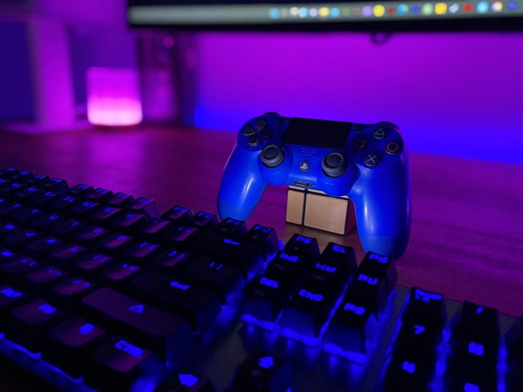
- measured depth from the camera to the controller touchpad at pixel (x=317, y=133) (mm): 430
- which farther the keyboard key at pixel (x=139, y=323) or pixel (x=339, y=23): pixel (x=339, y=23)
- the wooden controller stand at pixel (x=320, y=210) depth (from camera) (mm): 459
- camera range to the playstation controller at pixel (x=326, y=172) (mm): 400
